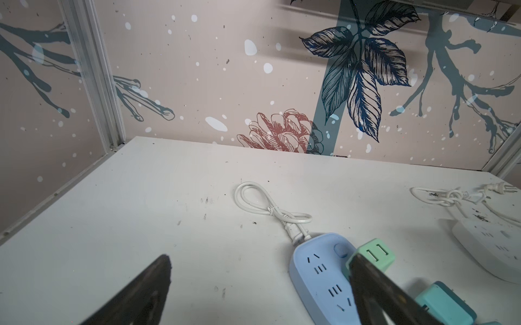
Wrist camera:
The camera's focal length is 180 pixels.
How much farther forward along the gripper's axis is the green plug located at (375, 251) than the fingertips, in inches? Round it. About 3 inches.
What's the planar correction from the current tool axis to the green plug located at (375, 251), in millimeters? Right 130 millimeters, down 88 millimeters.
